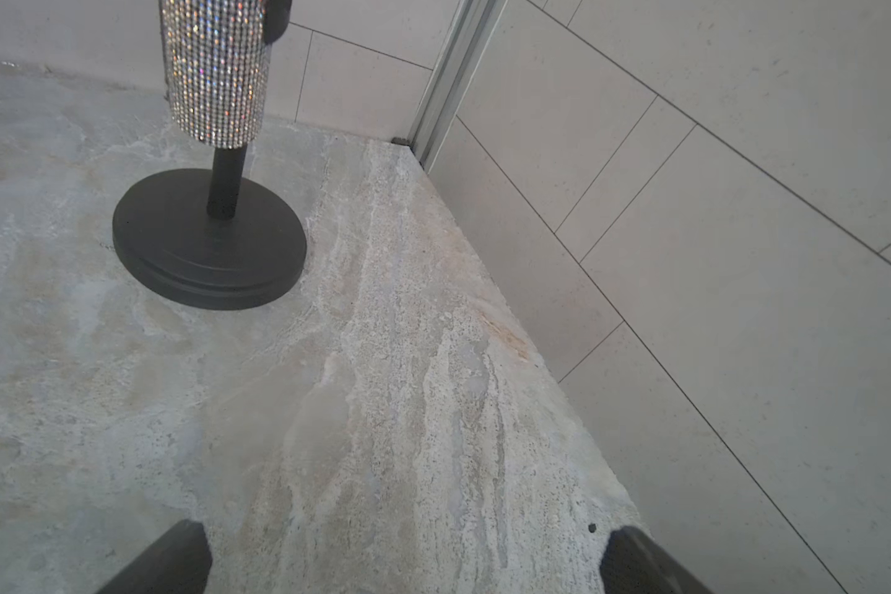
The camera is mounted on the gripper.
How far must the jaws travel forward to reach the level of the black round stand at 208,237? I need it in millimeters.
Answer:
182 millimeters
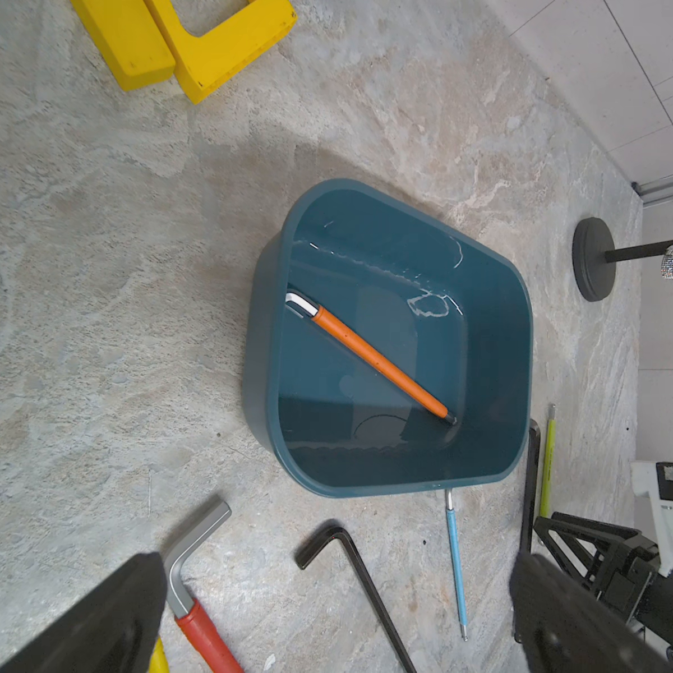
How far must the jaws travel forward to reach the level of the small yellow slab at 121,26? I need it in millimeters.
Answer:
175 millimeters
